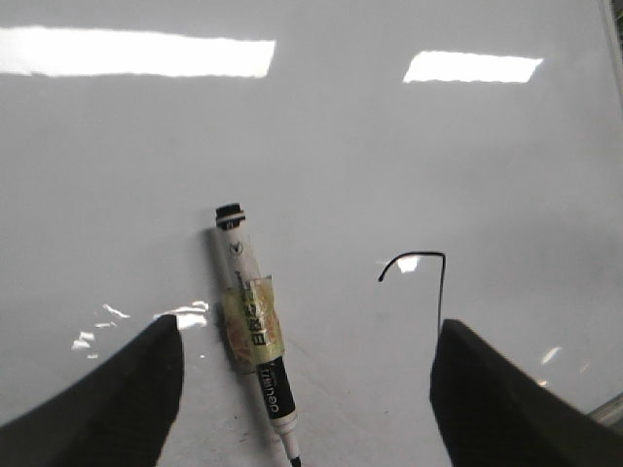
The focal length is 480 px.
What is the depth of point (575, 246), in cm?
43.2
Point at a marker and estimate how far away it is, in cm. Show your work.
Location: (254, 331)
Edge pixels: (229, 204), (272, 425)
Size in the image = √((272 − 229)² + (425 − 204)²) = 225 px
True size ≈ 11.3 cm
Distance = focal length × true size ÷ size in the image = 480 × 11.3 ÷ 225 = 24.1 cm
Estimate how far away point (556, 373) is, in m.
0.390
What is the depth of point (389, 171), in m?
0.329
